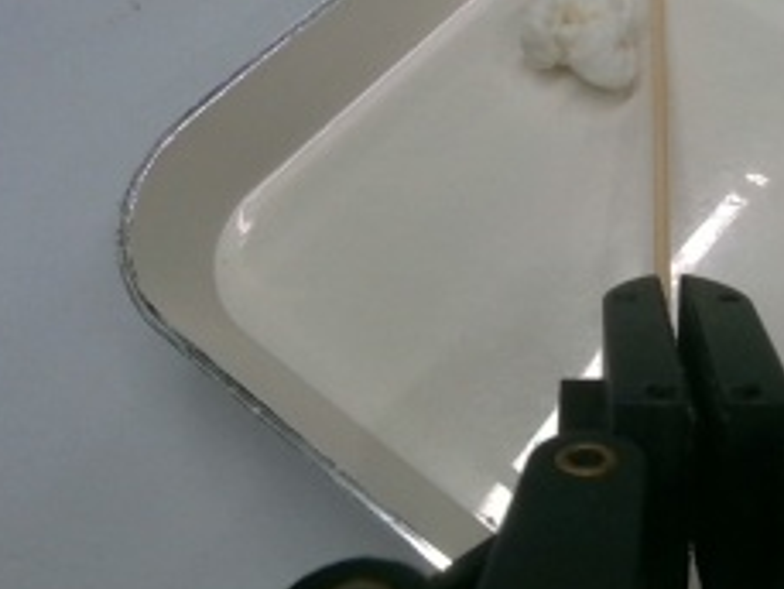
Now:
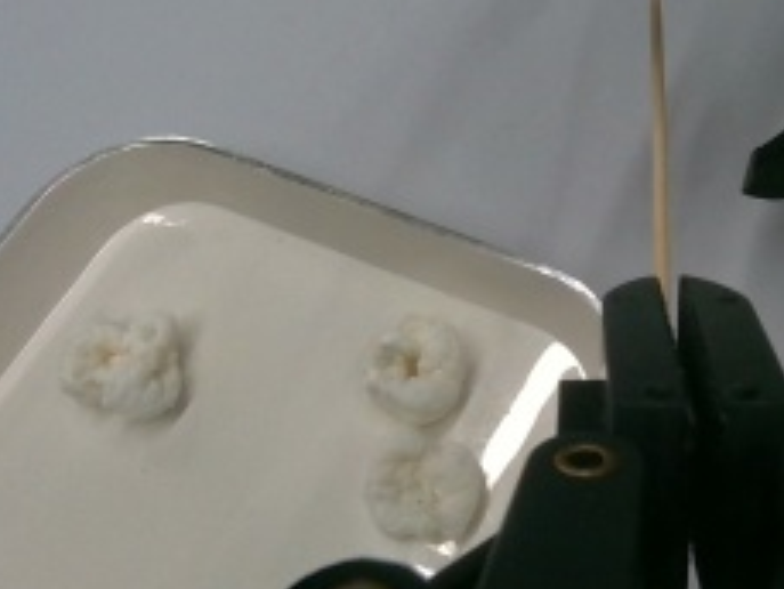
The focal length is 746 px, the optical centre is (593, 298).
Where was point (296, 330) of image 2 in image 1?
[753, 51]
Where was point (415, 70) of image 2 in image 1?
out of view
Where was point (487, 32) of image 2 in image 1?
out of view
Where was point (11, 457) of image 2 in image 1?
[450, 97]
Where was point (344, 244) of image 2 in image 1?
out of view
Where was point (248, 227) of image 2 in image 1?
out of view
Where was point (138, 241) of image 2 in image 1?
out of view
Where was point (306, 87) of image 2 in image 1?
out of view
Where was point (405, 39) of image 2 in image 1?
out of view
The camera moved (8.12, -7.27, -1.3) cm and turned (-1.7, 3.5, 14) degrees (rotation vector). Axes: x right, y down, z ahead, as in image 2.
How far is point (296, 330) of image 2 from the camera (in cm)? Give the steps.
Match in image 1: (753, 51)
Lens distortion: small
Corrected for the turn = (753, 51) rotated by (1.7, -3.5, -14) degrees = (641, 3)
Shift in x = 641 - 296 = 345 px
Pixels from centre = 641 - 593 = 48 px
Depth = (focal length · move right - pixels from centre · move ahead) / shift = (746 · 8.12 - 48 · (-1.3)) / 345 = (6057.52 - (-62.4)) / 345 = 6119.92 / 345 = 17.7 cm
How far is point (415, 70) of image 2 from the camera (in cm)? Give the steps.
Match in image 1: out of view, so can't triangulate
Depth ≈ 21.3 cm
